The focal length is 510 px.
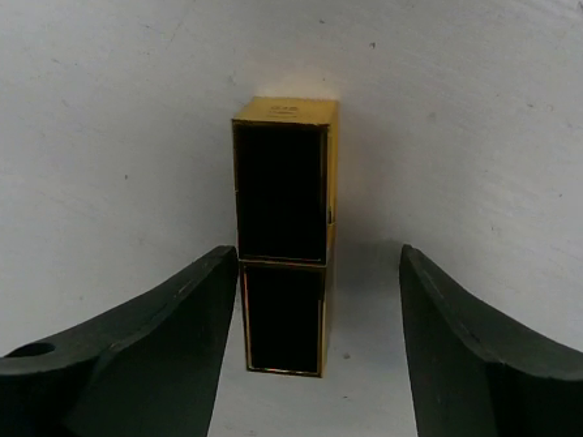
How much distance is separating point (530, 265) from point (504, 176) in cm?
2.9

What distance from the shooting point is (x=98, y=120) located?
0.146 m

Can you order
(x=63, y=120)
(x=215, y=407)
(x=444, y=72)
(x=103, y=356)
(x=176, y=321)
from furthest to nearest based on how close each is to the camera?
(x=215, y=407) → (x=63, y=120) → (x=444, y=72) → (x=176, y=321) → (x=103, y=356)

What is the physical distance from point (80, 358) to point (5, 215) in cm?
11.3

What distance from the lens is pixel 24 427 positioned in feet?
0.185

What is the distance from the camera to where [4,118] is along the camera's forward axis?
5.94 inches

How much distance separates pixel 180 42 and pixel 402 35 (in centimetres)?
5.6

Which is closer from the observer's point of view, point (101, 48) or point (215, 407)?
point (101, 48)

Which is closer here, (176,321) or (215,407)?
(176,321)

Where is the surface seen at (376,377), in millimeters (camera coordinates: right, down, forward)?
(28, 53, 169)

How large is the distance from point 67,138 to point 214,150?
43mm

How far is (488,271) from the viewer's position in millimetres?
145

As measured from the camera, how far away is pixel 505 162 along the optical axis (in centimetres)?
13.0

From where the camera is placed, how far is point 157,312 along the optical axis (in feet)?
0.319

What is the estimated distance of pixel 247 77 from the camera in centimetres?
13.3

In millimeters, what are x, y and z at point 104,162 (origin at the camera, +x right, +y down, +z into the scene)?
(-53, -16, 151)

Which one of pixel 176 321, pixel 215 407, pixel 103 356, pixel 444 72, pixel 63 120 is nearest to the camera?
pixel 103 356

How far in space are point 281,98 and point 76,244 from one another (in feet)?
0.271

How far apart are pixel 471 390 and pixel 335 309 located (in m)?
0.088

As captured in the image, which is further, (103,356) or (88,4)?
(88,4)

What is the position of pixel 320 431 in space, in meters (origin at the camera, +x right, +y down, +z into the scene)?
(0.011, 0.076, 0.184)

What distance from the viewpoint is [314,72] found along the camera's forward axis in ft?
0.423

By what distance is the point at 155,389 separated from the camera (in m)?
0.090
